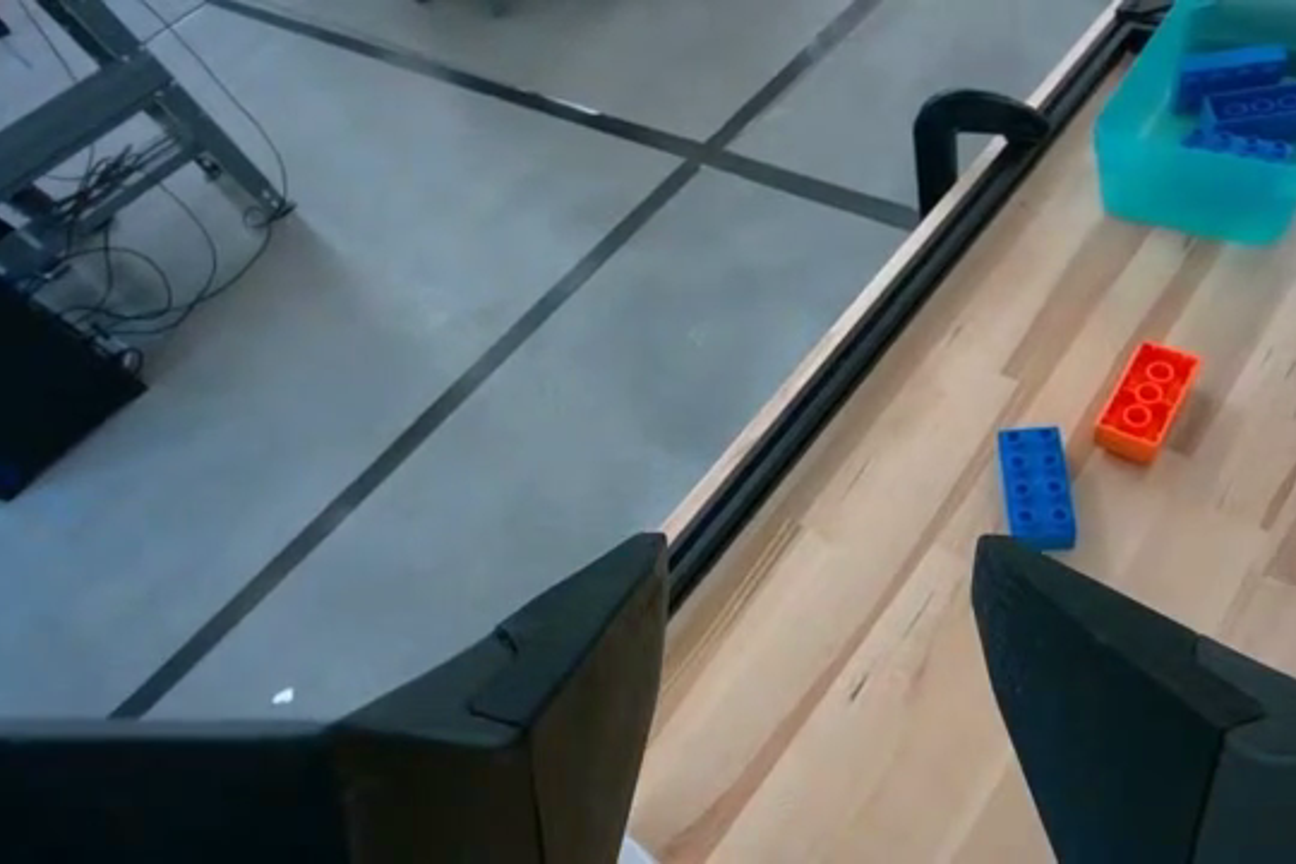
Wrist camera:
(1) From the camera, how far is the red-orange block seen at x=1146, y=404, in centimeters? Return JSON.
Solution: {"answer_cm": 40.1}
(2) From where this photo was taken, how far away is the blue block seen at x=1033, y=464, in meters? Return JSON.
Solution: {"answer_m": 0.400}
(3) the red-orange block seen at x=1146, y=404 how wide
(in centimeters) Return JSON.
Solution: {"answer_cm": 2.9}
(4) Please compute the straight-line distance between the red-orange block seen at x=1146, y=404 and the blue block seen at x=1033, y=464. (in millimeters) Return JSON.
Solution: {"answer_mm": 67}
